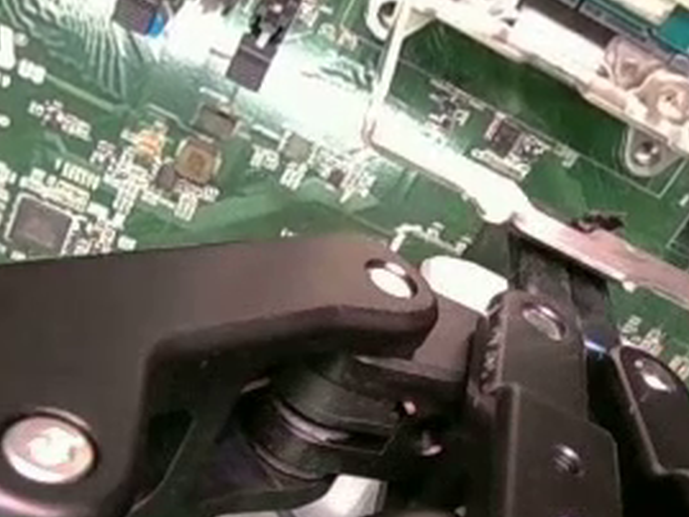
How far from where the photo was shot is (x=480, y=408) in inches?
4.05

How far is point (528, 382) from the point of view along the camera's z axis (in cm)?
11.2

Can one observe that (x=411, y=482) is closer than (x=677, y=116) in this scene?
Yes

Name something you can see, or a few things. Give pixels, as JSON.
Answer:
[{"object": "cover", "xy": [641, 262]}]

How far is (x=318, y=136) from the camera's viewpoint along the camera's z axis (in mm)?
202

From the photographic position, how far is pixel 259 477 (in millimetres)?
112

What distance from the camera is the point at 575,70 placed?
0.183 meters

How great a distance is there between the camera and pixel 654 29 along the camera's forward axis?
0.583 feet

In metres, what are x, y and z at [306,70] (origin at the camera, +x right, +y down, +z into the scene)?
(-0.007, -0.035, 0.195)

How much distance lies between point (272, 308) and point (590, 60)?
105 mm

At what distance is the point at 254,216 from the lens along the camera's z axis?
0.211 metres

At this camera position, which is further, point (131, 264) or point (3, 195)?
point (3, 195)

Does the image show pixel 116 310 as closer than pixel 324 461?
Yes

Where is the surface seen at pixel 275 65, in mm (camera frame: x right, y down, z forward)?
(-12, -36, 195)

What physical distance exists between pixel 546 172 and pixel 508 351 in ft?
0.302

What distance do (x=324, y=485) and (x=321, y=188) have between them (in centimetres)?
10.0

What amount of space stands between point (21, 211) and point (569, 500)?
15.8 centimetres

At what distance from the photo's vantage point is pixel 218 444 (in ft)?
0.364
